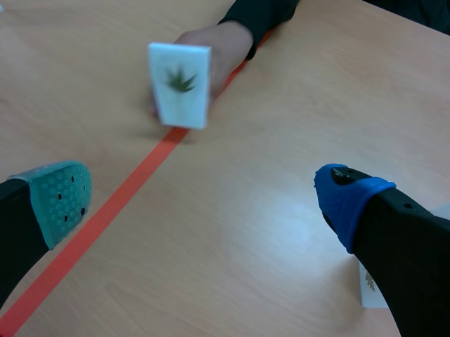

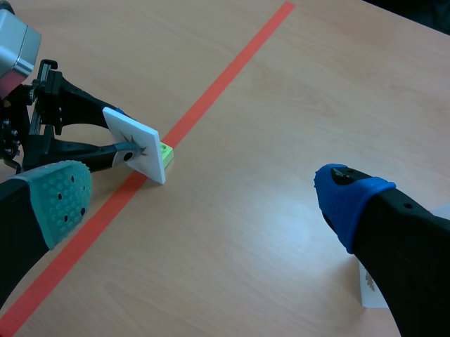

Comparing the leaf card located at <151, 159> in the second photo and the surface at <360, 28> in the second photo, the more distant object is the surface at <360, 28> in the second photo.
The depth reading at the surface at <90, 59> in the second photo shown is 393 mm.
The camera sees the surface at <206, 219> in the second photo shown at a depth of 305 mm.
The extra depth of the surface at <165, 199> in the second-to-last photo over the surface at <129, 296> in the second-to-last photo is 46 mm.
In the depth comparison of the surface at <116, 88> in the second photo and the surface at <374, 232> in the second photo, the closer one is the surface at <374, 232> in the second photo.
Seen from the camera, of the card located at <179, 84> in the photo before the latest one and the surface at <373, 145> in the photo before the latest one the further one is the surface at <373, 145> in the photo before the latest one.
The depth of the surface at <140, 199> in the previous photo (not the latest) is 307 mm.
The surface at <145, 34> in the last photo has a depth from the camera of 424 mm.
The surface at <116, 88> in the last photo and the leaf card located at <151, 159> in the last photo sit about 155 mm from each other.
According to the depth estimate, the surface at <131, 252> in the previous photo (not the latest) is 282 mm from the camera.
